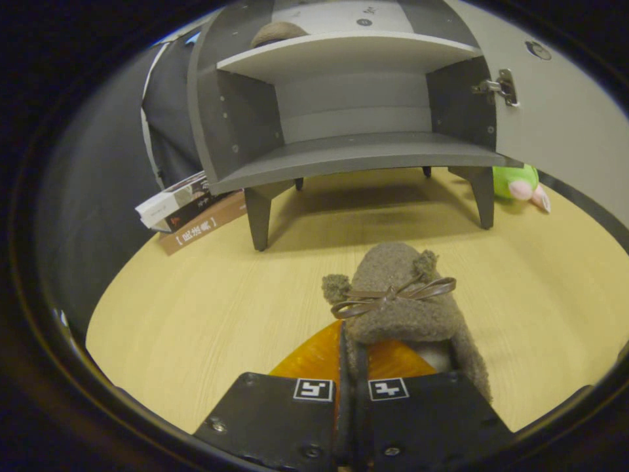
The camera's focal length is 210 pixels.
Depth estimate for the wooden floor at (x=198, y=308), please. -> 24.2 cm.
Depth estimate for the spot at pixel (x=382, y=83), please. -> 32.8 cm.
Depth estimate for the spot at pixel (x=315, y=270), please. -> 27.0 cm.
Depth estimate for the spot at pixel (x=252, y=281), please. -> 27.4 cm.
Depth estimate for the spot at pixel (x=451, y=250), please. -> 24.4 cm.
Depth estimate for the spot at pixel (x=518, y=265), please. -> 17.9 cm.
